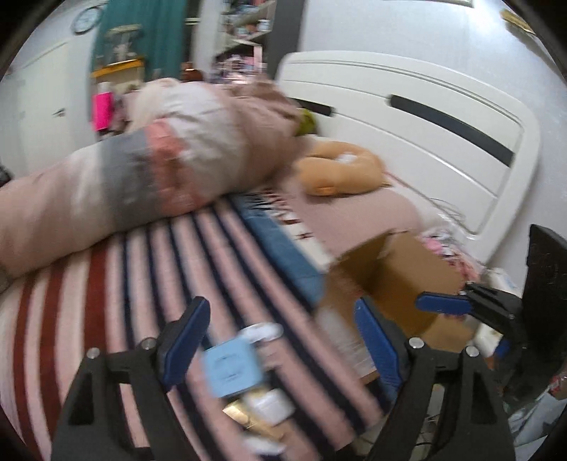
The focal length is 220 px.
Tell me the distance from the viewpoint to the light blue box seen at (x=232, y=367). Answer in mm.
260 mm.
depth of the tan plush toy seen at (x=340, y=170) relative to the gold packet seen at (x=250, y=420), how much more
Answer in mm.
340 mm.
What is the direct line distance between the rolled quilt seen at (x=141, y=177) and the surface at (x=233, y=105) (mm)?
299 mm.
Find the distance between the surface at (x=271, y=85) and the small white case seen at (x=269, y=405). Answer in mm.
802 mm.
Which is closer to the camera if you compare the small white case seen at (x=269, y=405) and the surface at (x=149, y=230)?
The small white case seen at (x=269, y=405).
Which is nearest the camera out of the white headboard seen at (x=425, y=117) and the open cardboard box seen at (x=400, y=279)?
The open cardboard box.
